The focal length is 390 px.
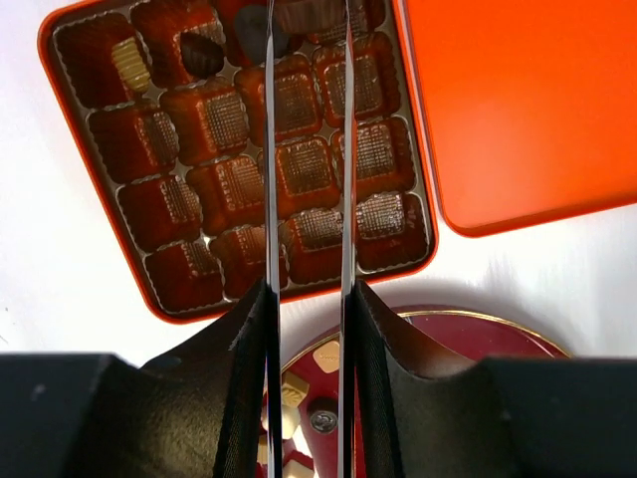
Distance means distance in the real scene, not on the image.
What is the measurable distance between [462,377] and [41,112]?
12.52 inches

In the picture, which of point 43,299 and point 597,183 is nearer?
point 597,183

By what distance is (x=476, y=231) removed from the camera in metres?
0.275

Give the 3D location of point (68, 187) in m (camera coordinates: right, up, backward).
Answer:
(-0.181, 0.039, -0.279)

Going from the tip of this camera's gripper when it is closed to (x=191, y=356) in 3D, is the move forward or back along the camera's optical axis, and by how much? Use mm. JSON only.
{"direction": "back", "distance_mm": 71}

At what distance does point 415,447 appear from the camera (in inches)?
2.29

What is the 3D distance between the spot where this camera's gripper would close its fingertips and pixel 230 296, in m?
0.111

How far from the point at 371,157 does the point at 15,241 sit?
10.77 inches

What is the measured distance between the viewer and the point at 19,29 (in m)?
0.246

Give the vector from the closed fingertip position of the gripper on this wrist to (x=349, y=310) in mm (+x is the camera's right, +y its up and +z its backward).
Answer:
(13, -4, 22)

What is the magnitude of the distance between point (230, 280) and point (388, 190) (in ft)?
0.376

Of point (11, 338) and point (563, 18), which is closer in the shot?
point (563, 18)

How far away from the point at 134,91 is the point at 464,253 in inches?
9.46

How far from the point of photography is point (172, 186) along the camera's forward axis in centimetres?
26.6

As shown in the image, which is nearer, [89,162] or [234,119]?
[89,162]

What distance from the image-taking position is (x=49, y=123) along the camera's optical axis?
0.869 ft

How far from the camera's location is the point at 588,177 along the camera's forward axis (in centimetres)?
25.9

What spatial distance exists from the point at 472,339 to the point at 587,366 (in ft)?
0.948

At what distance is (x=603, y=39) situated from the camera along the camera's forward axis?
0.233m

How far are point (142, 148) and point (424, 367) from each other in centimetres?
24.6

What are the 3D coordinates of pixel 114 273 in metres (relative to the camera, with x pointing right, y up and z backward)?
(-0.157, -0.025, -0.299)

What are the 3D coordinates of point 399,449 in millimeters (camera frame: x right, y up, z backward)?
(14, -35, -66)

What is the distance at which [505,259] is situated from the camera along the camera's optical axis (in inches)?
11.08

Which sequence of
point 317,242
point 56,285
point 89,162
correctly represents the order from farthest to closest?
point 56,285
point 317,242
point 89,162

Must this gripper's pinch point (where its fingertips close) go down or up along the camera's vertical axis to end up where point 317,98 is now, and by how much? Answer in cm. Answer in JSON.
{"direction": "up", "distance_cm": 10.8}

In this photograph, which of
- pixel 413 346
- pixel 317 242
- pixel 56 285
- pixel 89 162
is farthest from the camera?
pixel 56 285

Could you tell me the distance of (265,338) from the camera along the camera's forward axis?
0.358 feet
